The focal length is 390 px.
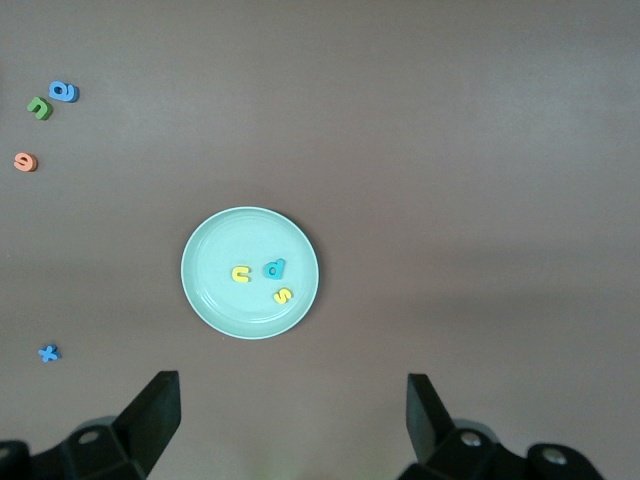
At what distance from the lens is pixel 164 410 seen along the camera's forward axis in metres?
0.135

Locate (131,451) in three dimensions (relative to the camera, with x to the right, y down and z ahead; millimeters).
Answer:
(-56, 62, 113)

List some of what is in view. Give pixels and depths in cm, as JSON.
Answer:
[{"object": "green plate", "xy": [250, 273], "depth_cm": 57.6}]

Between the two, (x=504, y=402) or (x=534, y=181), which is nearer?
(x=534, y=181)

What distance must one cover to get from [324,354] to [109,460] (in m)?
0.526

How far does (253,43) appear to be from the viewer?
1.696 feet

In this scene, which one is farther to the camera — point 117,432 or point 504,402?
point 504,402

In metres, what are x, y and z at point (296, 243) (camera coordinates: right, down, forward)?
(-0.038, 0.003, 0.562)

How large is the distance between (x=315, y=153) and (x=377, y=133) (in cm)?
9.1

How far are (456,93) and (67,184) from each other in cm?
56.8

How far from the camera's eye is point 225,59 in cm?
52.2

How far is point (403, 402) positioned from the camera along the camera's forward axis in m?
0.620

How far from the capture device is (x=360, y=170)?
0.549 metres

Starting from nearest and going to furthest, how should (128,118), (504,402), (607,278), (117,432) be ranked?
1. (117,432)
2. (128,118)
3. (607,278)
4. (504,402)

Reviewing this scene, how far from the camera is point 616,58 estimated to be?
51.5 centimetres

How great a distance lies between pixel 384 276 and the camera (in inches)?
22.79

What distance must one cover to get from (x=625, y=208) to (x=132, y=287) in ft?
2.425

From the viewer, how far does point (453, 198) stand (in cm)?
55.5
